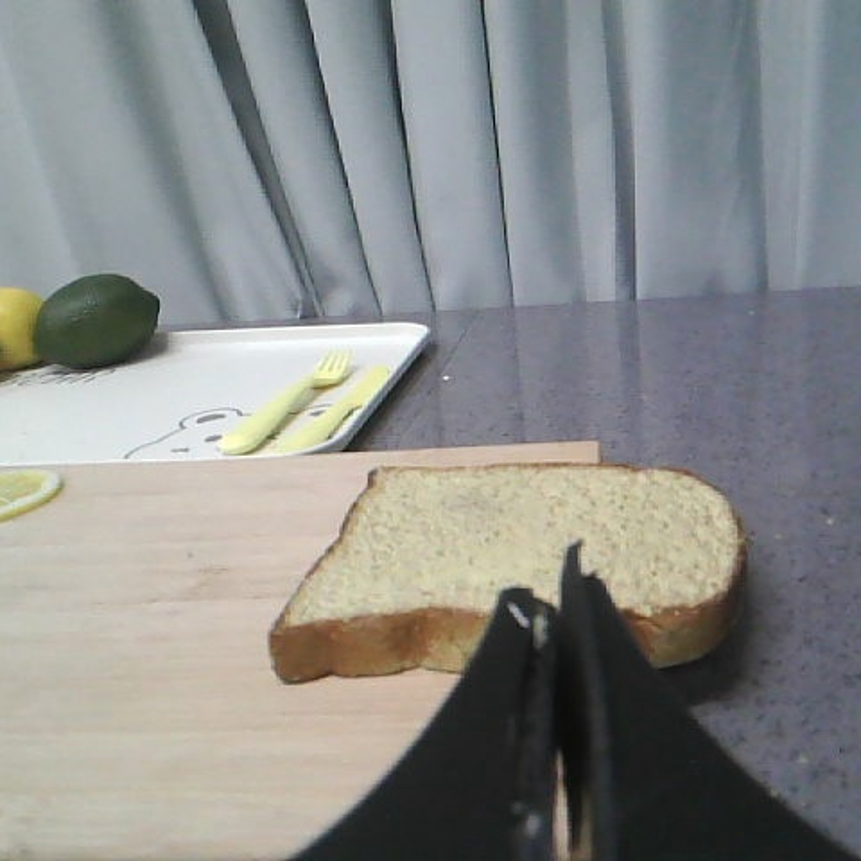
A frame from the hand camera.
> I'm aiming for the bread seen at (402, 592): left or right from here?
For the bread seen at (402, 592), it's left.
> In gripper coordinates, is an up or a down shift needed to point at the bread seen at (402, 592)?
You'd move down.
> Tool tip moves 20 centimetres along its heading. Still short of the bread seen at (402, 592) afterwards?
no
